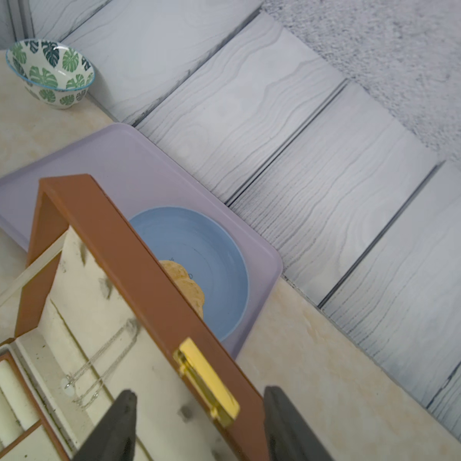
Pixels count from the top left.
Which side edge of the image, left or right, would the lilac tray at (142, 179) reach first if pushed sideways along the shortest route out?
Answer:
left
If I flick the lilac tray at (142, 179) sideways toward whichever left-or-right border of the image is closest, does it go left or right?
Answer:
left
